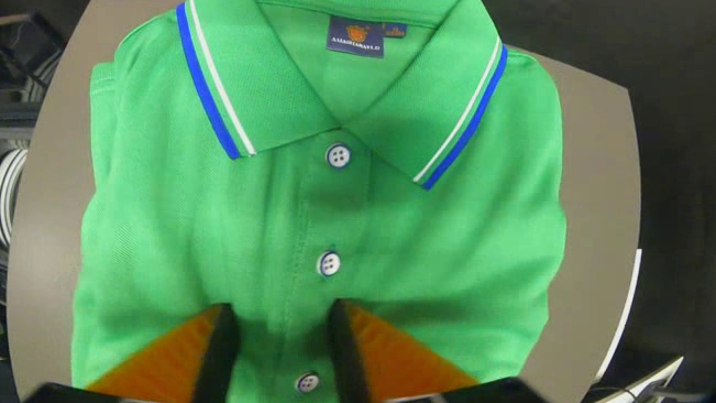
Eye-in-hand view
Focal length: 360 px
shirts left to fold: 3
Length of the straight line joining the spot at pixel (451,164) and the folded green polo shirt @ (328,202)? About 2.5 inches
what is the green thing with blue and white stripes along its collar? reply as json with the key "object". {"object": "polo shirt"}
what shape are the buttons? round
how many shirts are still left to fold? there are 3 shirts left to fold.
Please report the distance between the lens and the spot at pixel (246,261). About 5.2 inches
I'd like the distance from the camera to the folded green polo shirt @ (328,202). About 5.7 inches
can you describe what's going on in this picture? a piece of green clothing with a striped collar is laid out on a grey-brown surface, seen from above. the gripper's two dark and orange fingers reach in from the bottom edge. the area around the surface is mostly dark, with some pale cables or strips at the sides.
